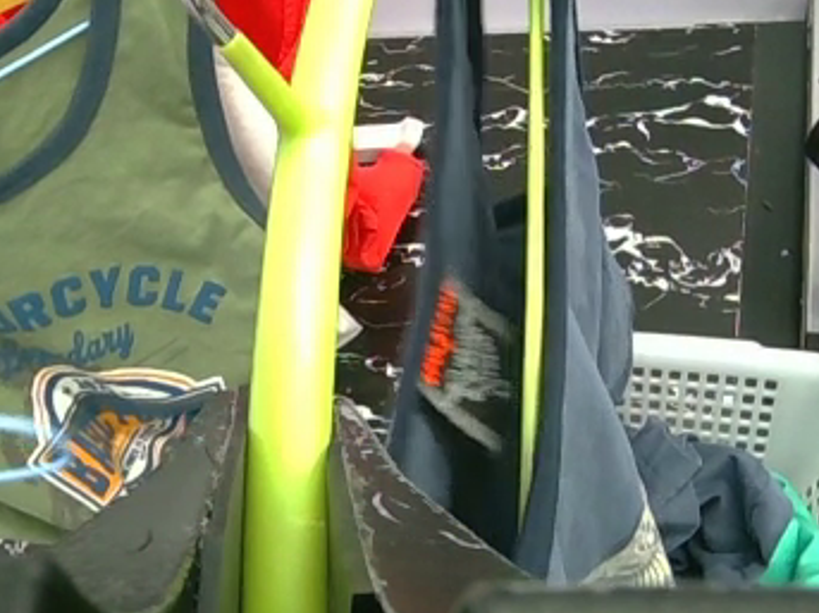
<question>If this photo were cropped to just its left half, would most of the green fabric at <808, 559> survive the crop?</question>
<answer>No</answer>
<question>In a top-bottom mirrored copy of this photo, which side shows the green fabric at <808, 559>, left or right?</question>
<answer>Right</answer>
